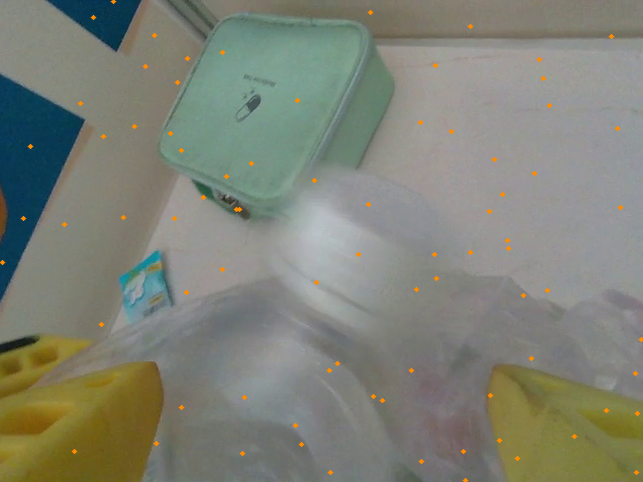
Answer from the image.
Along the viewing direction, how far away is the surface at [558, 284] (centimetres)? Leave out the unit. 34.3
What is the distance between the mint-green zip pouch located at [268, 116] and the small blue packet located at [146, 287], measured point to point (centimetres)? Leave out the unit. 31.4
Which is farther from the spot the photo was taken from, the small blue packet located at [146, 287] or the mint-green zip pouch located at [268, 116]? small blue packet
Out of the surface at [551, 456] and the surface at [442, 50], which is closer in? surface at [551, 456]
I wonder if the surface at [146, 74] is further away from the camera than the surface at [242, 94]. yes
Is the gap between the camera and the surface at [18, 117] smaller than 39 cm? no
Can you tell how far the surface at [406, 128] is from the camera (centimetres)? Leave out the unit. 45.5
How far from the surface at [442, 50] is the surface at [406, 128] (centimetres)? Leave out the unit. 10.4
